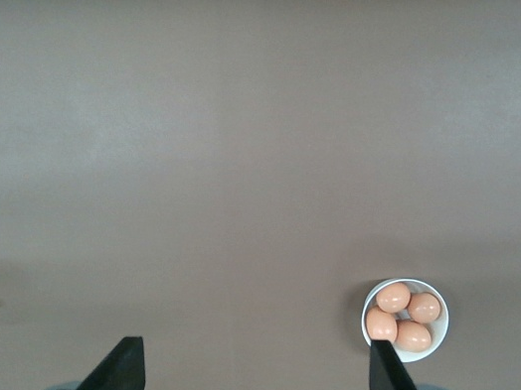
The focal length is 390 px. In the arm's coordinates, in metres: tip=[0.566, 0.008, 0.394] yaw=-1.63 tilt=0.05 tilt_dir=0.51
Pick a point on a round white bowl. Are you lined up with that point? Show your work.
Round white bowl: pixel (442, 333)
Where the gripper would land: (283, 228)
Gap right in the picture: about 0.218 m
Gap up in the picture: about -0.145 m
Picture right, in the arm's axes = (cos(yaw), sin(yaw)) = (cos(-1.63), sin(-1.63)) = (-0.059, -0.998)
Picture up, in the arm's axes = (-sin(yaw), cos(yaw)) = (0.998, -0.059)
Move = gap right * picture right + gap up * picture up = 0.218 * (-0.059, -0.998) + (-0.145) * (0.998, -0.059) = (-0.158, -0.209) m
New position = tip + move = (0.566, 0.008) + (-0.158, -0.209) = (0.408, -0.201) m
Distance to move = sqrt((-0.158)^2 + (-0.209)^2) = 0.262 m
Lined up (within 0.02 m)? 0.262 >= 0.02, so no
